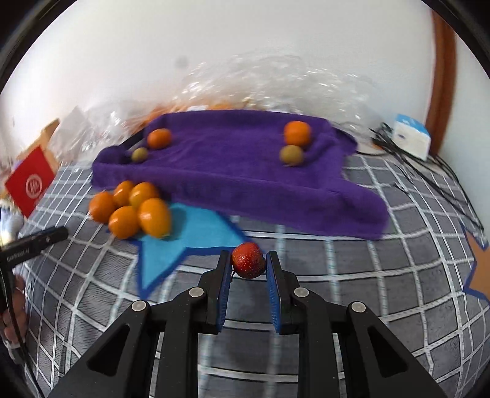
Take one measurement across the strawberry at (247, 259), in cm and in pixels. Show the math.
True size: about 2.2 cm
Edges: (242, 243), (254, 278)
Apparent size = sqrt((254 - 242)^2 + (278 - 243)^2) = 37 px
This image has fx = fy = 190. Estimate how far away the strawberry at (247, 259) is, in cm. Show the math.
Distance = focal length * true size / apparent size = 190 * 2.2 / 37 = 11.3 cm
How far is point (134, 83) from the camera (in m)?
0.40
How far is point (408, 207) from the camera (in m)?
0.16
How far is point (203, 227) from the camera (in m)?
0.17
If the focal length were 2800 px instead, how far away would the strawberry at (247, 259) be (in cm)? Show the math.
Distance = focal length * true size / apparent size = 2800 * 2.2 / 37 = 166.5 cm
